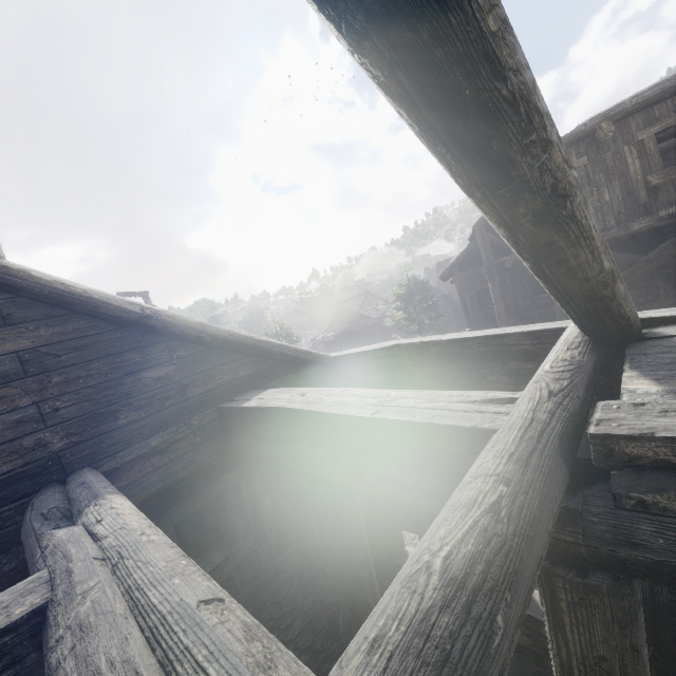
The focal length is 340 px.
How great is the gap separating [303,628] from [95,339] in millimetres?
5953

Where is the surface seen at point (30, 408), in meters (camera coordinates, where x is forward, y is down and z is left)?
(3.70, 0.77, 3.37)

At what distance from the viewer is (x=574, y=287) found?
7.71ft

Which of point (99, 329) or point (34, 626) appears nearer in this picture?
point (34, 626)

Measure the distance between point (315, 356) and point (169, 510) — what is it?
10.6 feet

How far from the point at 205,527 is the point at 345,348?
1308 inches

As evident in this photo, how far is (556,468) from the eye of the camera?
67.2 inches

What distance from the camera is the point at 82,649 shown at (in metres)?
1.26

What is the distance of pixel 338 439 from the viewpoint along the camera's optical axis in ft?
10.4

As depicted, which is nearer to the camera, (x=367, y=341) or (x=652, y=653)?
(x=652, y=653)

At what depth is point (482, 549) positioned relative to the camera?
1.23 metres

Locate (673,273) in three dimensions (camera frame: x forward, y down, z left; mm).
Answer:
(9711, -1866, -9635)

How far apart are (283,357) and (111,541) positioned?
13.2 ft

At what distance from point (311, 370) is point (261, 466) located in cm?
183

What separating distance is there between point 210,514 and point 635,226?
12.6 m

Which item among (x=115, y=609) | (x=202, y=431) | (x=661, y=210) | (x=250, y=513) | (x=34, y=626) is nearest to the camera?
(x=115, y=609)

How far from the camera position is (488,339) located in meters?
4.45

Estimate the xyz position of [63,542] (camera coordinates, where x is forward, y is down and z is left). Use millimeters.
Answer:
(2109, 1276, 1711)

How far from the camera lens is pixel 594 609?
191cm

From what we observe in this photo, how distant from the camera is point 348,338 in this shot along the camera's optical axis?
38.9 metres

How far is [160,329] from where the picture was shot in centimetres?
467

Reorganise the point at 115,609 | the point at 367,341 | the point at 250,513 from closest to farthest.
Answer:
the point at 115,609
the point at 250,513
the point at 367,341
